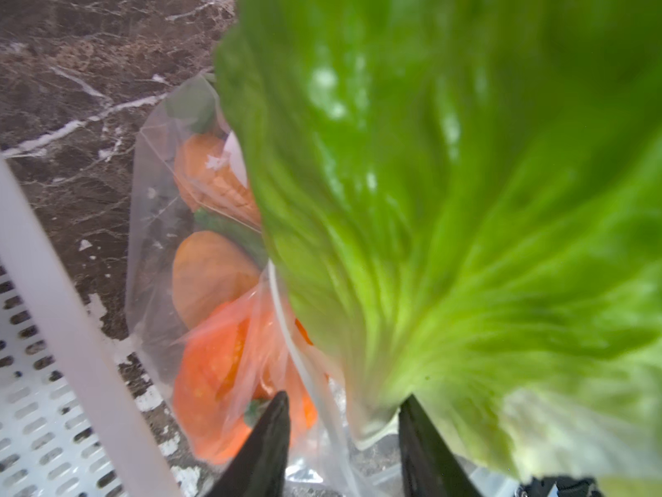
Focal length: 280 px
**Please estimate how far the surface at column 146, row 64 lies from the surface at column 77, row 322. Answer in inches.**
roughly 8.4 in

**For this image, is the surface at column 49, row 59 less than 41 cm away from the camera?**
yes

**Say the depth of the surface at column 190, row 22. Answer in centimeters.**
24.9 cm from the camera.

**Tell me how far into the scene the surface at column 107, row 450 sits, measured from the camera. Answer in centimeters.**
Around 10.4 cm.

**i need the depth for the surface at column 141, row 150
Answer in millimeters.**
Its depth is about 218 mm.

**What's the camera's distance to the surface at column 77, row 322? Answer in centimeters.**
Around 10.5 cm.

